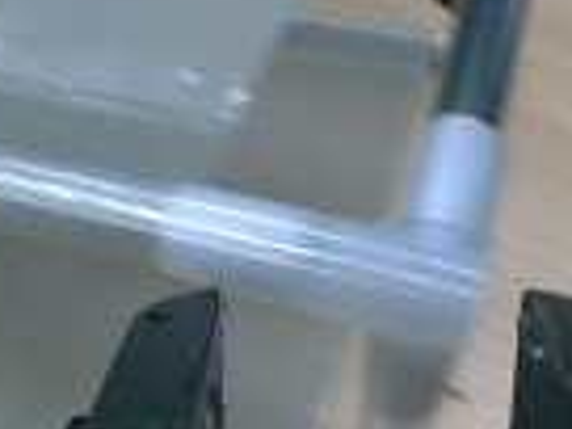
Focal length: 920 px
The nearer to the camera, of point (489, 321) and point (359, 111), is point (489, 321).
The vector from point (489, 321) to point (359, 111) has a length of 115mm.
The z-distance from the camera to point (44, 397) is 305mm.
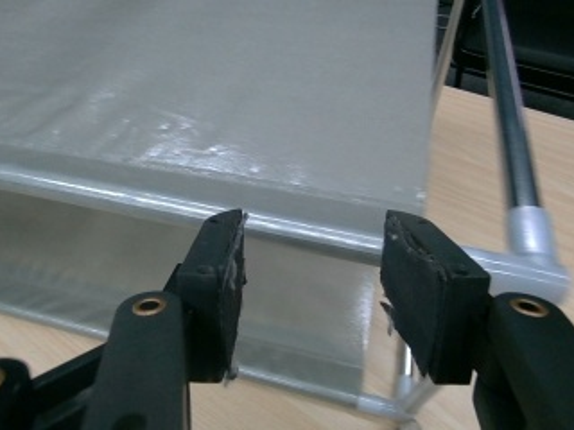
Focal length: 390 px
The nearer to the camera, of point (343, 58) and point (264, 180), is point (264, 180).
The vector from point (45, 206) to point (133, 228) has a length of 103mm.
The z-distance from the camera to point (133, 228) is 360mm.
